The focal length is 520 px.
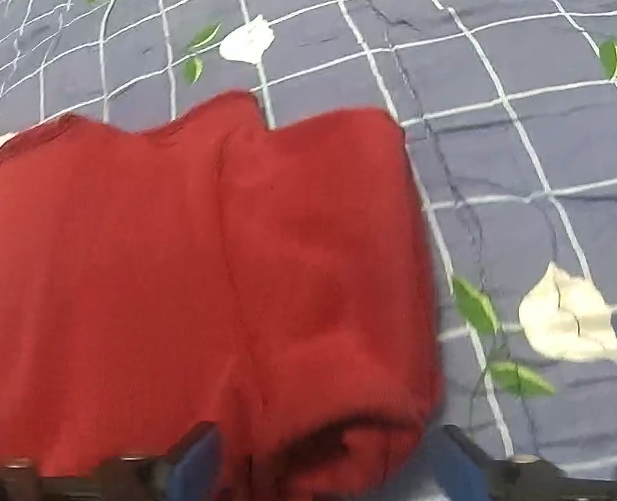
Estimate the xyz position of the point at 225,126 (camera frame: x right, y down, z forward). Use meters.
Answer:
(-0.049, -0.073, 0.296)

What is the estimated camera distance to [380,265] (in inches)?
8.46

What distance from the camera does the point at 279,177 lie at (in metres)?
0.257

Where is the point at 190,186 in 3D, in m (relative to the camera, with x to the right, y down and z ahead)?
(-0.063, -0.035, 0.272)

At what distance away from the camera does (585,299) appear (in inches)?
8.14

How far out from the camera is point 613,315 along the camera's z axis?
0.199m

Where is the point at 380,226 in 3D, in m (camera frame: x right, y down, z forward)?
(0.031, -0.011, 0.223)

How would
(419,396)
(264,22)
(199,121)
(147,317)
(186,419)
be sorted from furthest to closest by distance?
(264,22), (199,121), (147,317), (186,419), (419,396)

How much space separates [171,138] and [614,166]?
0.249 metres

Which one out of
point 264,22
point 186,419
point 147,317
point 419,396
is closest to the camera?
point 419,396

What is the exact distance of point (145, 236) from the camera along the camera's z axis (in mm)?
258

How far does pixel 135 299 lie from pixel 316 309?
0.093m

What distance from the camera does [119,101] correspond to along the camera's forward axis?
1.274 ft

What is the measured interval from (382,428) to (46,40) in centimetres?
52.2

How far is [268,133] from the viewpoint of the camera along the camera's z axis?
0.282 meters

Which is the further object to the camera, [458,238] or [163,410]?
[458,238]

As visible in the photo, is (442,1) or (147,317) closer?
(147,317)

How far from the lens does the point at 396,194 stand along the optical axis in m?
0.229

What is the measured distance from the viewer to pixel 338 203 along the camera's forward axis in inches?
9.27

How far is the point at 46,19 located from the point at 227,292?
0.475 m

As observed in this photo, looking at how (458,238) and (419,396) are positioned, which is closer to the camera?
(419,396)

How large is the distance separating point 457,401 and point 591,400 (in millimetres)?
58

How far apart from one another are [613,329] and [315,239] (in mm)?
138
